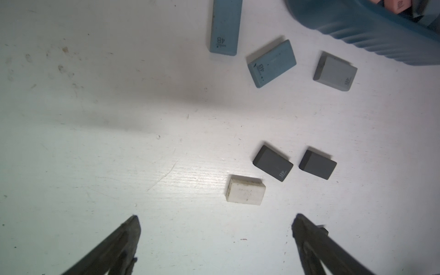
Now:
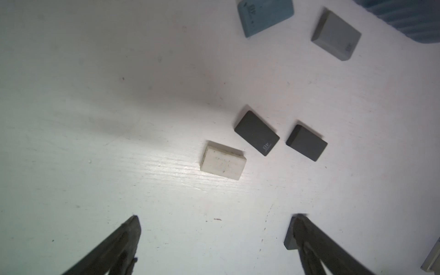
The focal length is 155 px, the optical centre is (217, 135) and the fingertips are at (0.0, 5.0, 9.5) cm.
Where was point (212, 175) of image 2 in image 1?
[237, 204]
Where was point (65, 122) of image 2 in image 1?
[116, 177]
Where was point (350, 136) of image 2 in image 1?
[357, 152]
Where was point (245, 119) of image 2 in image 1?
[260, 153]
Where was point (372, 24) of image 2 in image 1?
[365, 56]
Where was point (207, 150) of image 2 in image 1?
[231, 184]
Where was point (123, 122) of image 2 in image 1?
[160, 170]
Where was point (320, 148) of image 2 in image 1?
[330, 168]
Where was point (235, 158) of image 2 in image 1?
[255, 187]
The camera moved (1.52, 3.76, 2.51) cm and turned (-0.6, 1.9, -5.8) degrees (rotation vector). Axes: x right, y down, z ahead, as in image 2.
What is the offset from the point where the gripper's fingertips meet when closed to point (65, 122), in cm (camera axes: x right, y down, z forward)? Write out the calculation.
Match in image 1: (116, 177)
Lens distortion: small, but non-square pixels can throw off triangulation
Depth by eye ≈ 13.0 cm
Right of the camera = (x - centre x) * depth / focal length = (65 - 217) * 13.0 / 155 = -12.7 cm
Down from the camera = (y - centre y) * depth / focal length = (122 - 135) * 13.0 / 155 = -1.1 cm
From the fingertips = (right, down, depth) - fingertips = (-12.7, -1.1, 13.0) - (0.0, 5.0, 9.5) = (-12.7, -6.1, 3.5) cm
Would closing now pinch that exact spot? no
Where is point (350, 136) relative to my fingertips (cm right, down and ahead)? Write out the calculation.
Match in image 1: (357, 152)
Lens distortion: small
Corrected for the turn = (357, 152) rotated by (0.6, -1.9, 5.8) degrees = (345, 163)
Disparity in y = 163 - 136 = 27 px
Pixels from centre = 163 - 135 = 28 px
Depth = (focal length * move down - pixels from centre * move ahead) / disparity = (155 * 3.76 - 28 * 2.51) / 27 = (582.8 - 70.28) / 27 = 512.52 / 27 = 19.0 cm
Right of the camera = (x - centre x) * depth / focal length = (350 - 217) * 19.0 / 155 = 16.3 cm
Down from the camera = (y - centre y) * depth / focal length = (136 - 135) * 19.0 / 155 = 0.1 cm
From the fingertips = (right, down, depth) - fingertips = (16.3, 0.1, 19.0) - (0.0, 5.0, 9.5) = (16.3, -4.9, 9.5) cm
Would closing now pinch that exact spot? no
